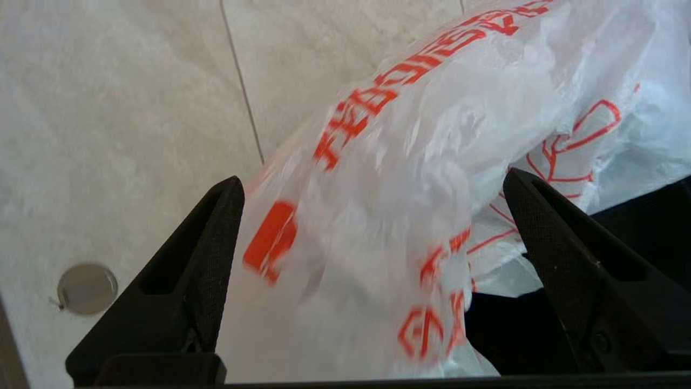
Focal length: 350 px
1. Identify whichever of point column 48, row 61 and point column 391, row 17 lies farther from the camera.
Point column 391, row 17.
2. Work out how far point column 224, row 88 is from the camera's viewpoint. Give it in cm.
Roughly 41.1cm.
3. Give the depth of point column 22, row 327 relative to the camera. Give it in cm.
Roughly 38.1cm.
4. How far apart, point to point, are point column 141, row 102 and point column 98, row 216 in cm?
Roughly 13.4cm.
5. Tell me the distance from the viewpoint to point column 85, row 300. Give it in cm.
Roughly 39.6cm.
